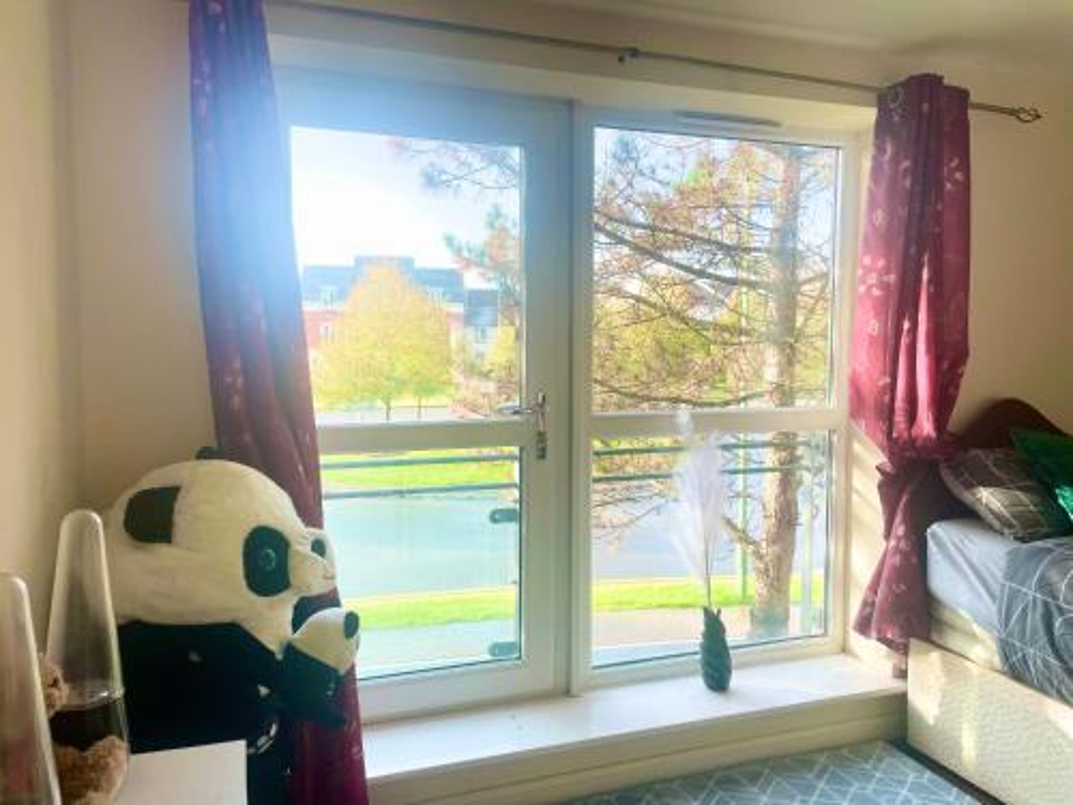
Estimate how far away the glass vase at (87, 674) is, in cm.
108.0
